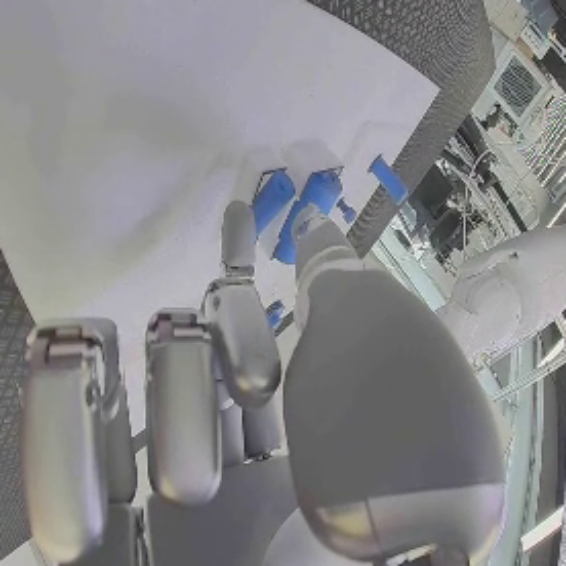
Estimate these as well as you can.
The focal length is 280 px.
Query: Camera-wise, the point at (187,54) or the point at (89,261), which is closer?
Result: point at (187,54)
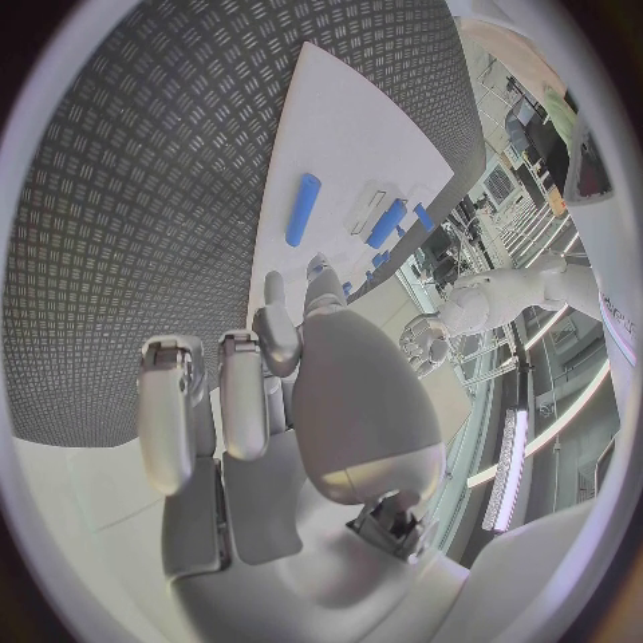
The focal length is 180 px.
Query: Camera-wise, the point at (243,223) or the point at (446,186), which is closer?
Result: point at (243,223)
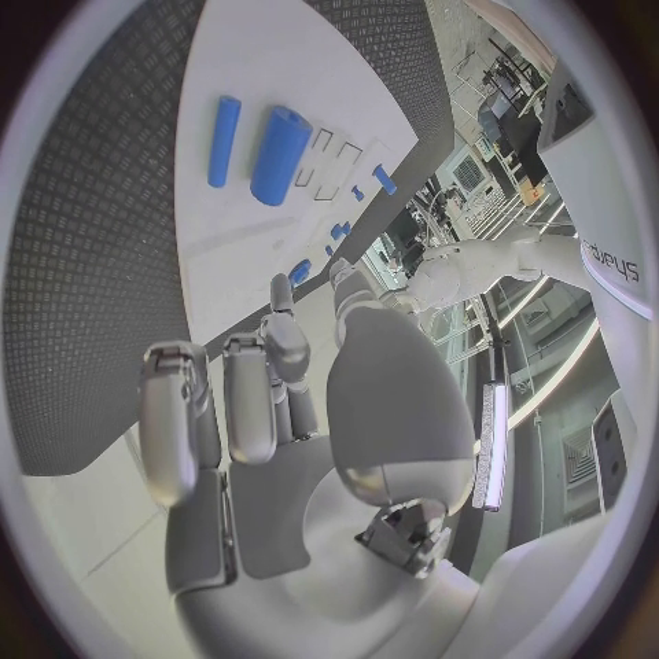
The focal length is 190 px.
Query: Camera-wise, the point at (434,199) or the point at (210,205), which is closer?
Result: point at (210,205)
